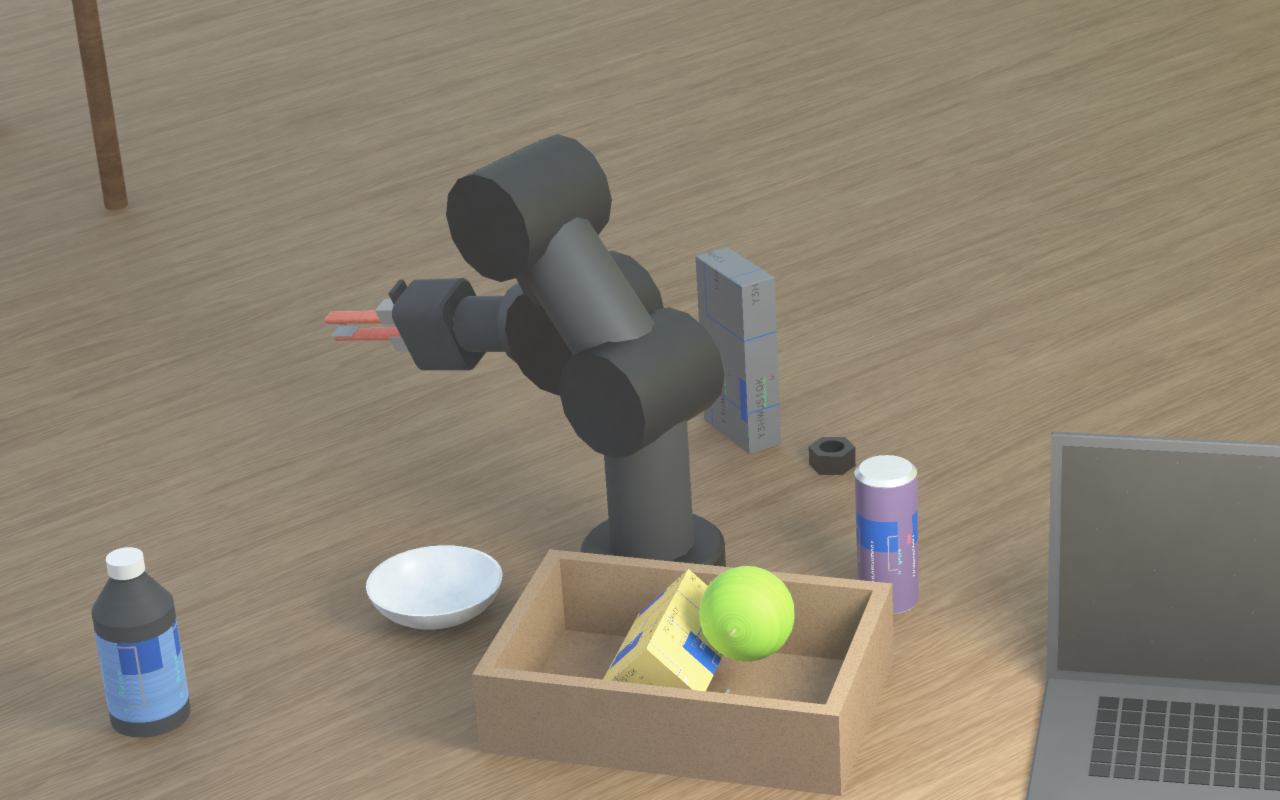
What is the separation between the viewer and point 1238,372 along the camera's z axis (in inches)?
109.66

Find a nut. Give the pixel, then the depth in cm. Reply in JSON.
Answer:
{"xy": [832, 455], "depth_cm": 264.0}

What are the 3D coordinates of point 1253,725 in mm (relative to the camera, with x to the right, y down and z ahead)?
(486, 258, 2218)

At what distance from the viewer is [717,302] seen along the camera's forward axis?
8.740ft

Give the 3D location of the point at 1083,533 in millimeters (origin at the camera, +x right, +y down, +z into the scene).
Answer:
(356, 107, 2244)

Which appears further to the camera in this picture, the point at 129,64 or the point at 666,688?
the point at 129,64

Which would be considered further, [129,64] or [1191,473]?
[129,64]

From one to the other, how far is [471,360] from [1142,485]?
67.0 centimetres

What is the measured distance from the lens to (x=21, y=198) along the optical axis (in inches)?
132.90

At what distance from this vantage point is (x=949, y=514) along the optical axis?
2.569 metres

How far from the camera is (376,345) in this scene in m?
2.956

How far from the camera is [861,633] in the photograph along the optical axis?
2.258 metres

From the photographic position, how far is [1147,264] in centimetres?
302.2

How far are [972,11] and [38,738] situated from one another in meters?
1.898

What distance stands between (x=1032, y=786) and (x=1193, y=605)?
21.0 cm

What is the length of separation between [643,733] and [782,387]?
675 mm

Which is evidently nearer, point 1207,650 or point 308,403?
point 1207,650

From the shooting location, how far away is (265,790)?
7.355 feet

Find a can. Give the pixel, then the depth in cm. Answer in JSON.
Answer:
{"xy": [888, 527], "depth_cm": 237.4}
